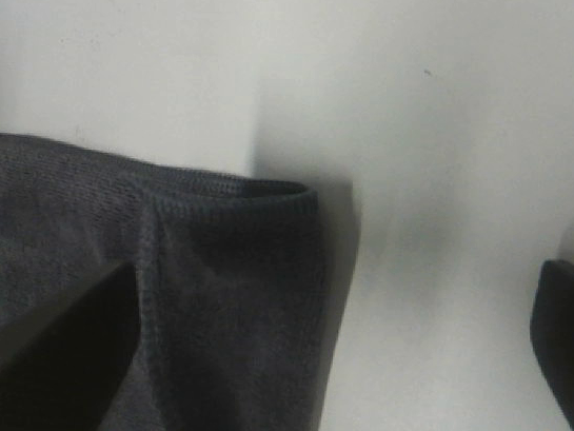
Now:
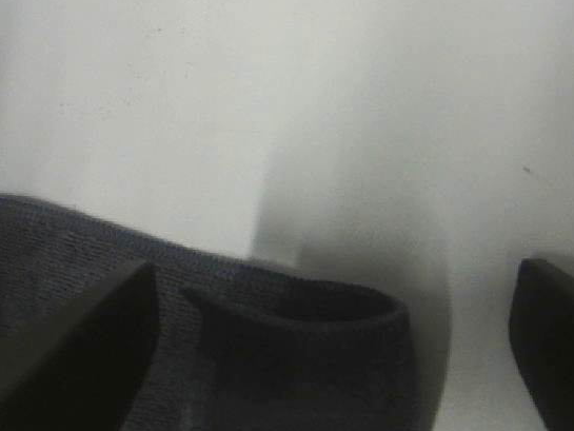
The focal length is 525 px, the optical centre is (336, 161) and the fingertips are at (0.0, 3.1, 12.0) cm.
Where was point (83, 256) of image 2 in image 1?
[71, 171]
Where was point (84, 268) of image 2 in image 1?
[71, 180]
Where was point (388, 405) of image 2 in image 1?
[294, 270]
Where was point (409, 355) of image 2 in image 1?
[309, 229]
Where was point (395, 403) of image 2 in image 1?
[300, 268]
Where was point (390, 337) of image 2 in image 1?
[289, 212]
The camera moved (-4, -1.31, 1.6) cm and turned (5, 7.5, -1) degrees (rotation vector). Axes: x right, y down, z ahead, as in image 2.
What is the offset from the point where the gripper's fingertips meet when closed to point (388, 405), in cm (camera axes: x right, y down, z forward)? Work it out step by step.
In image 1: (294, 270)
Lens distortion: small
Without the rotation = (294, 270) rotated by (-5, -7.5, 1) degrees = (219, 320)
Shift in x = 219 − 388 = -169 px
Pixels from centre = 219 − 336 = -117 px
Depth = (focal length × move right − pixels from centre × move ahead) / shift = (525 × (-4) − (-117) × 1.6) / (-169) = (-2100 − (-187.2)) / (-169) = -1912.8 / (-169) = 11.3 cm
Right of the camera = (x − centre x) × depth / focal length = (388 − 336) × 11.3 / 525 = 1.1 cm
Down from the camera = (y − centre y) × depth / focal length = (405 − 161) × 11.3 / 525 = 5.3 cm
From the fingertips = (right, down, depth) − fingertips = (1.1, 5.3, 11.3) − (0.0, 3.1, 12.0) = (1.1, 2.2, -0.7) cm
Would the fingertips close on that exact spot? maybe
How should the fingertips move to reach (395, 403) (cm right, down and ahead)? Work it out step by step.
In image 1: (300, 268)
Lens distortion: small
Without the rotation = (300, 268) rotated by (-5, -7.5, 1) degrees = (226, 318)
Shift in x = 226 − 395 = -169 px
Pixels from centre = 226 − 336 = -110 px
Depth = (focal length × move right − pixels from centre × move ahead) / shift = (525 × (-4) − (-110) × 1.6) / (-169) = (-2100 − (-176)) / (-169) = -1924 / (-169) = 11.4 cm
Right of the camera = (x − centre x) × depth / focal length = (395 − 336) × 11.4 / 525 = 1.3 cm
Down from the camera = (y − centre y) × depth / focal length = (403 − 161) × 11.4 / 525 = 5.3 cm
From the fingertips = (right, down, depth) − fingertips = (1.3, 5.3, 11.4) − (0.0, 3.1, 12.0) = (1.3, 2.2, -0.6) cm
Would the fingertips close on that exact spot? maybe
